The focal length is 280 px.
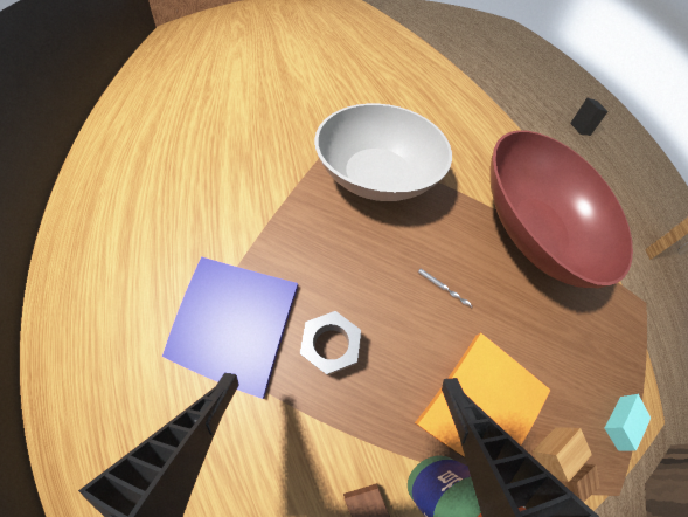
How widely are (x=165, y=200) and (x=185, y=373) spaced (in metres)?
0.18

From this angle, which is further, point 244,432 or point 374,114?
point 374,114

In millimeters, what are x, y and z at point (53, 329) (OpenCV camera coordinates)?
(-330, 75, 191)

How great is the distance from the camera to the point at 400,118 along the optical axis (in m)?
0.28

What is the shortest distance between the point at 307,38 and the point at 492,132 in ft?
1.40

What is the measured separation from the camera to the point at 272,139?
30.4 centimetres

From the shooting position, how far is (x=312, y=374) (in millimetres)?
193

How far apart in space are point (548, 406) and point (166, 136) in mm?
537

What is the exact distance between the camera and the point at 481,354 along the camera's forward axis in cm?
19.1

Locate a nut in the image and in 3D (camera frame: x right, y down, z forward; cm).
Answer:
(331,325), at (-0.9, 4.7, 19.5)

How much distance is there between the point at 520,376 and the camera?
182 mm

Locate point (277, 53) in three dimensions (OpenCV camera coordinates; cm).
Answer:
(-13.2, -38.5, 42.7)

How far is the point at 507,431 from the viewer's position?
0.532 ft

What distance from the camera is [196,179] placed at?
0.28m

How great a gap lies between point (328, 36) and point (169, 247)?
0.53 meters

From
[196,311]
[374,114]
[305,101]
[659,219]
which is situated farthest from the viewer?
[659,219]

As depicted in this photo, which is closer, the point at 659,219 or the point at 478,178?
the point at 478,178

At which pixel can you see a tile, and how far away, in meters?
(231, 324), 0.202 meters

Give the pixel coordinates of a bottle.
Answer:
(451, 503)

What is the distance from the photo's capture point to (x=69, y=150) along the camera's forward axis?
332 mm
